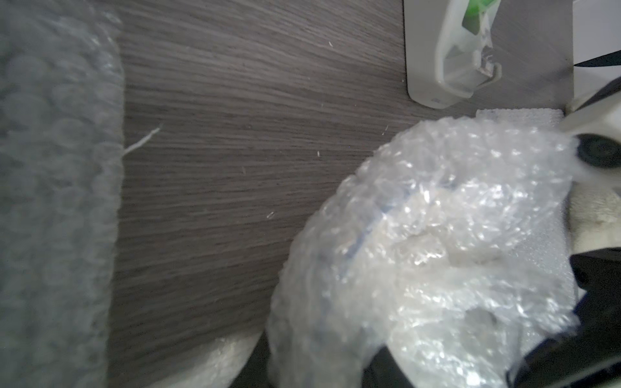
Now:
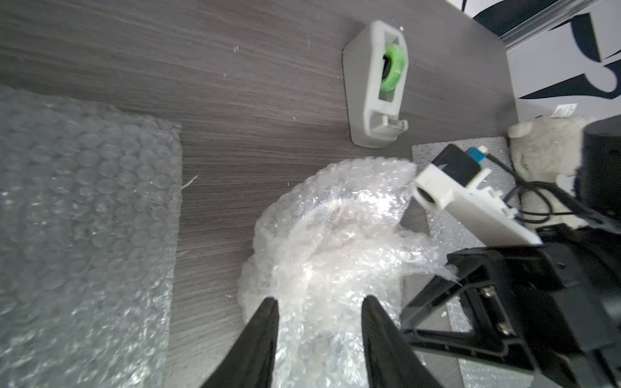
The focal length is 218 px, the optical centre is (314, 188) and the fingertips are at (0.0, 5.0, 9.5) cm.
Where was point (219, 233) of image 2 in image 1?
[203, 236]
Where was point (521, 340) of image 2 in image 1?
out of view
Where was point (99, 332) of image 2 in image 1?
out of view
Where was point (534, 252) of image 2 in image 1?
out of view
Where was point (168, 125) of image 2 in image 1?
[87, 13]
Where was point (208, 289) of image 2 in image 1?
[185, 333]
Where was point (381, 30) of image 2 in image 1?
out of view
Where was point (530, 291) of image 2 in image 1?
out of view
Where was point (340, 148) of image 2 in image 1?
[391, 104]
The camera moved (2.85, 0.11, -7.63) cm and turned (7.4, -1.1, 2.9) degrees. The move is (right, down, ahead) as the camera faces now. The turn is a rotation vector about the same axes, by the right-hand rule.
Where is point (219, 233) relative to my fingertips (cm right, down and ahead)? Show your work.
In image 1: (203, 236)
Lens distortion: small
Without the rotation = (203, 236) rotated by (-7.4, 1.1, -2.9) degrees = (207, 272)
Parallax in y = 272 - 233 = 39 px
Pixels from centre = 272 - 188 = 84 px
Depth = (focal length * move down - pixels from centre * move ahead) / parallax = (218 * 0.11 - 84 * (-7.63)) / 39 = (23.98 - (-640.92)) / 39 = 664.9 / 39 = 17.0 cm
Right of the camera = (x - centre x) * depth / focal length = (219 - 314) * 17.0 / 218 = -7.4 cm
Down from the camera = (y - centre y) * depth / focal length = (233 - 188) * 17.0 / 218 = 3.5 cm
From the fingertips = (right, down, depth) - fingertips = (-7.4, 3.5, 17.0) - (0.0, 5.0, 9.5) = (-7.4, -1.5, 7.5) cm
Between the fingers? no
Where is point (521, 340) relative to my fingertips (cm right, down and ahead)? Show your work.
In image 1: out of view, so can't triangulate
Depth by eye ≈ 12.4 cm
Right of the camera ≈ 11.9 cm
Down from the camera ≈ 8.2 cm
From the fingertips = (right, down, depth) - fingertips = (11.9, 8.2, 12.4) - (0.0, 5.0, 9.5) = (11.9, 3.2, 2.9) cm
Between the fingers? no
